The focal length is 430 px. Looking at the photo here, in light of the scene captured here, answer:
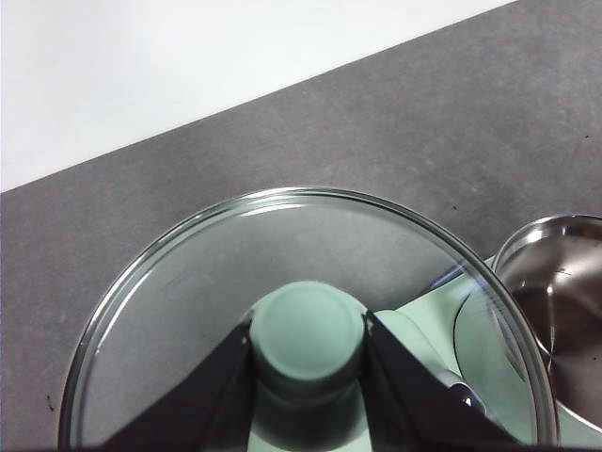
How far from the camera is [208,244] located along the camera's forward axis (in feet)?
0.551

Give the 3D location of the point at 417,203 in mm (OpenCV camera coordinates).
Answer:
(129, -27, 507)

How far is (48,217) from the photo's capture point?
0.501m

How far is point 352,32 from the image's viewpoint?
2.034 ft

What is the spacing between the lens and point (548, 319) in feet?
1.158

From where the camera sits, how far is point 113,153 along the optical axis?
556 millimetres

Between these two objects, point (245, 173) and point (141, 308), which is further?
point (245, 173)

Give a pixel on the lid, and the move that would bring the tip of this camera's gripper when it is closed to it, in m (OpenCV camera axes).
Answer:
[302, 312], offset (-0.002, -0.008, -0.014)

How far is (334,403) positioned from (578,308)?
0.324m

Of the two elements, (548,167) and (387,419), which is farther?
(548,167)

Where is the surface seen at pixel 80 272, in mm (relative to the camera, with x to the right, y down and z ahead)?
(-244, 50, 461)

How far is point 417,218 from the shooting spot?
0.174 m

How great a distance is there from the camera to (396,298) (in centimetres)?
42.1

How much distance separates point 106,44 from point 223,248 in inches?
15.48

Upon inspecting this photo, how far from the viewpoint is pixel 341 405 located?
0.106 meters

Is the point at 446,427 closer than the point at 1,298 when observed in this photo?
Yes

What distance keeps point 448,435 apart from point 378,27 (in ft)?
2.179
